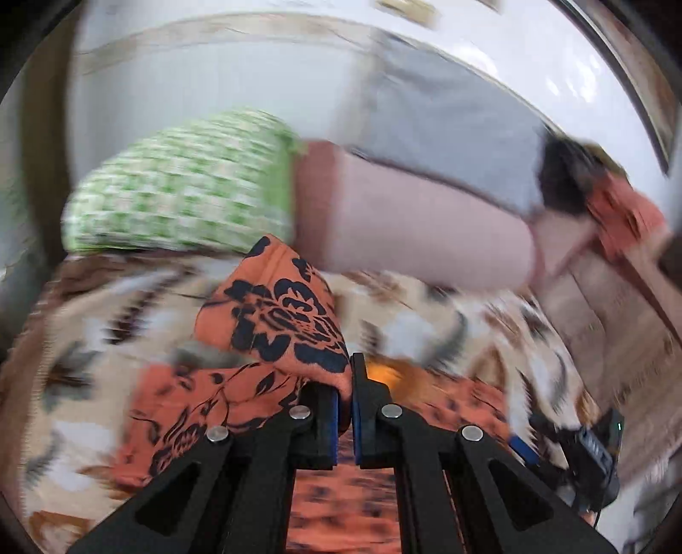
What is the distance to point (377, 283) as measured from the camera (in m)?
0.53

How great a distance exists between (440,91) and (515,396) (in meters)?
0.70

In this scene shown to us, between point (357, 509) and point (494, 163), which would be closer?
point (357, 509)

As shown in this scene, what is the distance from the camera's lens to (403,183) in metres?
0.54

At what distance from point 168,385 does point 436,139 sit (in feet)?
2.36

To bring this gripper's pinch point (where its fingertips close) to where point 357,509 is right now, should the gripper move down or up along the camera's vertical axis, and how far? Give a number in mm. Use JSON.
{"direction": "down", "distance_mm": 202}

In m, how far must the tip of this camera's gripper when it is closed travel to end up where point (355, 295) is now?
0.36

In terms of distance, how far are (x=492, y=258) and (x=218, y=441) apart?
0.70 m

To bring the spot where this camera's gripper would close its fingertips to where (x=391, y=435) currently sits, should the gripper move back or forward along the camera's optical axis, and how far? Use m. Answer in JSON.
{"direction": "back", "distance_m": 0.058}

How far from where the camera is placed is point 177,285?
1.201 ft

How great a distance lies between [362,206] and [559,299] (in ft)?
2.31

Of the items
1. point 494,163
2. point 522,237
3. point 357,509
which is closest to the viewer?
point 357,509

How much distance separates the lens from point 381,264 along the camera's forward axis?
56.3 centimetres

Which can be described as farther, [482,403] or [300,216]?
[300,216]

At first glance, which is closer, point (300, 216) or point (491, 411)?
point (491, 411)

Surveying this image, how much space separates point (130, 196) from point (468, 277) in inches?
29.99

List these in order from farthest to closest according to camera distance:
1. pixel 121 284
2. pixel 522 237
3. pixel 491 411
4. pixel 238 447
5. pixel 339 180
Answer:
1. pixel 522 237
2. pixel 339 180
3. pixel 491 411
4. pixel 121 284
5. pixel 238 447

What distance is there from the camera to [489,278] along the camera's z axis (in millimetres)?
624

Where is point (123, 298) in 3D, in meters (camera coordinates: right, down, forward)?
(-0.345, 0.009, 0.312)

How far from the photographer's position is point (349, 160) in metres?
0.53

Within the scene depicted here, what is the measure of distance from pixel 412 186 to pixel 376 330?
0.34 metres

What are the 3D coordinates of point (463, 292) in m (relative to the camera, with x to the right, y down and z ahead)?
(0.305, -0.001, 0.597)

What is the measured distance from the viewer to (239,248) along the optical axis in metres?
0.41

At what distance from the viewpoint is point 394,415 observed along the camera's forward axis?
7.5 centimetres

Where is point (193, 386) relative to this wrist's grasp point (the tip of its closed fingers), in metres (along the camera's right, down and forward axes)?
(-0.183, 0.082, 0.145)

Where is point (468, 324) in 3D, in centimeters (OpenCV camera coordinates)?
(27.5, 6.6, 50.8)

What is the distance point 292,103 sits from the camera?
22.03 inches
